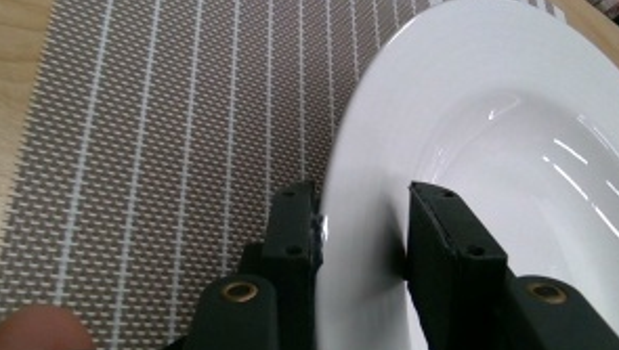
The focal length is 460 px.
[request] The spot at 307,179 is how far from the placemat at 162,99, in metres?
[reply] About 0.050 metres, straight-line.
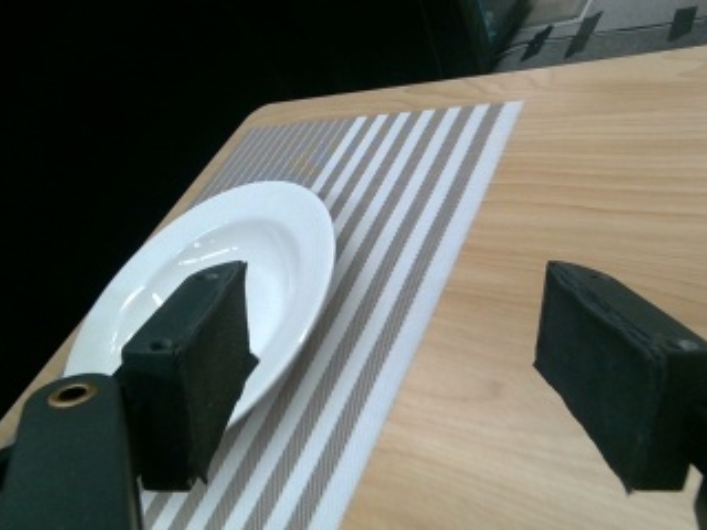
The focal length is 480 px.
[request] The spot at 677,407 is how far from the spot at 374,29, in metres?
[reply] About 1.376 metres, straight-line.
